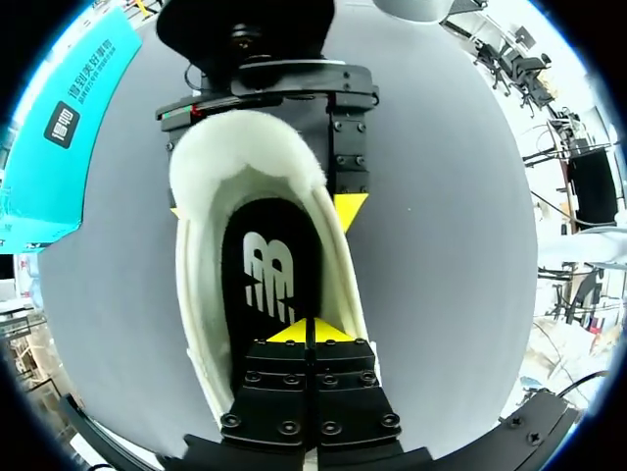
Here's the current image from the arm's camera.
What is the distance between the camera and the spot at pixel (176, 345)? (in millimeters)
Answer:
147mm
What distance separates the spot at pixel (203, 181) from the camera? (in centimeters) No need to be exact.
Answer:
7cm
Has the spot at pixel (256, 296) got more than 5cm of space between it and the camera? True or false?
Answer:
True
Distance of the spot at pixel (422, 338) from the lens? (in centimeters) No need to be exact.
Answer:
17cm
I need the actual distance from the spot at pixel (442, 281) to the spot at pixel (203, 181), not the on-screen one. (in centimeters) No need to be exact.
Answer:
21cm
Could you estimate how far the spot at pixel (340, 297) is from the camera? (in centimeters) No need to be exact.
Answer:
9cm
